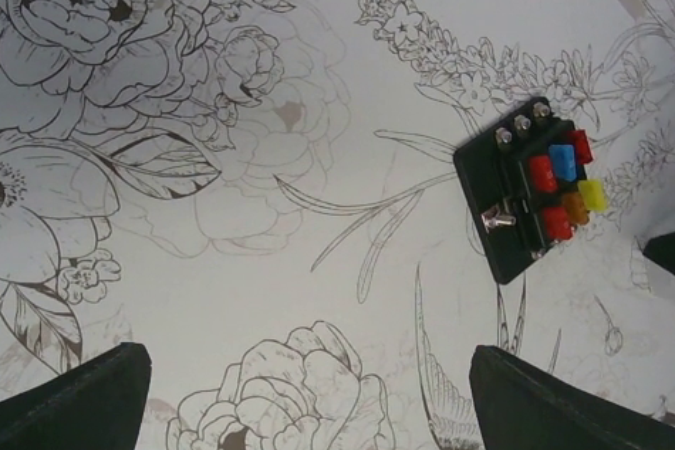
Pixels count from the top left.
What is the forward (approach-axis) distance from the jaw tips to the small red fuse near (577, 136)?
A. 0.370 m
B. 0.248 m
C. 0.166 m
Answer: C.
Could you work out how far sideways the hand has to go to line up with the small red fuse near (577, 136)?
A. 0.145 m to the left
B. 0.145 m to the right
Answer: B.
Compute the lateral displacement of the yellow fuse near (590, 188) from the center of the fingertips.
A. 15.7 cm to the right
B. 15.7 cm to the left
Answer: A.
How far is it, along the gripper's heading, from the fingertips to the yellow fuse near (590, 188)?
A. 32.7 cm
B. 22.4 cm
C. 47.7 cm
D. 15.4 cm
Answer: D.
